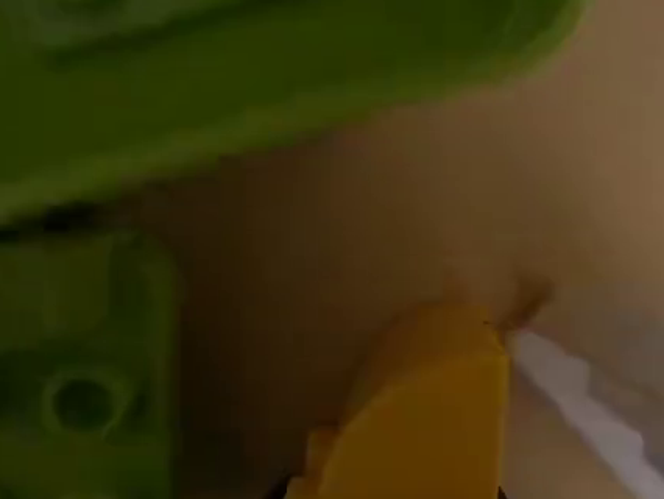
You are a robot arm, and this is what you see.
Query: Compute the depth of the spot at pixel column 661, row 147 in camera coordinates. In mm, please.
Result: The spot at pixel column 661, row 147 sits about 95 mm away.
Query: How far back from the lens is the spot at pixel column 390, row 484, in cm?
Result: I'd estimate 6.4 cm.
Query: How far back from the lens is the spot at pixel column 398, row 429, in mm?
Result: That's 64 mm.
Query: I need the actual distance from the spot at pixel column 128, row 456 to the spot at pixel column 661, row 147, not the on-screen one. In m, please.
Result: They're about 0.092 m apart.
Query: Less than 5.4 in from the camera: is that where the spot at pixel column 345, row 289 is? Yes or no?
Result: yes
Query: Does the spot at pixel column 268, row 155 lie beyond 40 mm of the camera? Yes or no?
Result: yes
